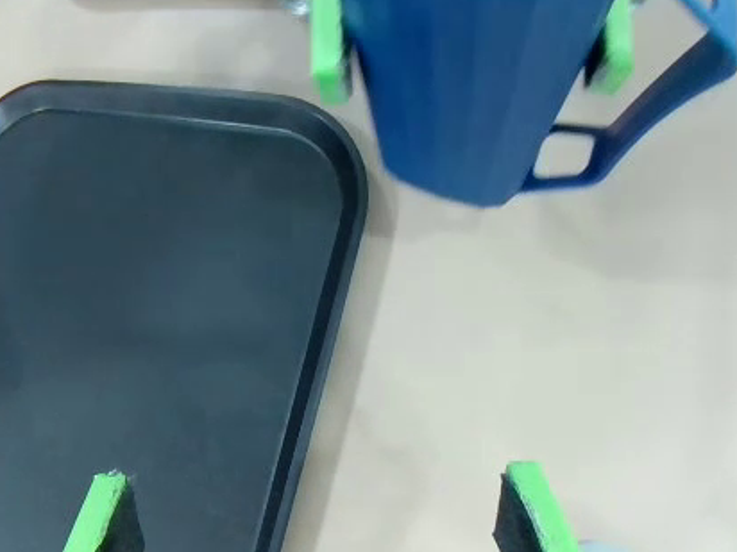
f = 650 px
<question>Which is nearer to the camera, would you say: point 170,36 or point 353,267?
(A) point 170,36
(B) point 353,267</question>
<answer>(B) point 353,267</answer>
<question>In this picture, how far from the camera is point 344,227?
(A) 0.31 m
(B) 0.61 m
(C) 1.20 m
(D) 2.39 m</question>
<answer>(A) 0.31 m</answer>
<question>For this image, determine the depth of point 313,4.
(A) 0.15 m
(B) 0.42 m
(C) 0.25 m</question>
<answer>(A) 0.15 m</answer>
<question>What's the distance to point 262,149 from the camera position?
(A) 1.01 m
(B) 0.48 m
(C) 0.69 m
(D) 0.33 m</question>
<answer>(D) 0.33 m</answer>
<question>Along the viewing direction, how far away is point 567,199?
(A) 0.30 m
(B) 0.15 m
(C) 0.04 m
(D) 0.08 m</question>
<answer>(A) 0.30 m</answer>
